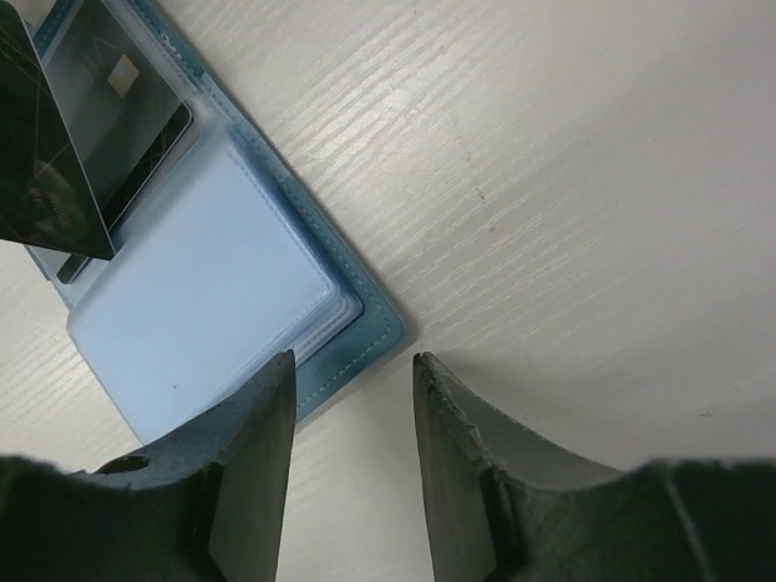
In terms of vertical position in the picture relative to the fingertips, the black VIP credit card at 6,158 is further up.
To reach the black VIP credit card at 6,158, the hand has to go left.
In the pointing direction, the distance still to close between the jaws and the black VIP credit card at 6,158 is 5.4 centimeters.
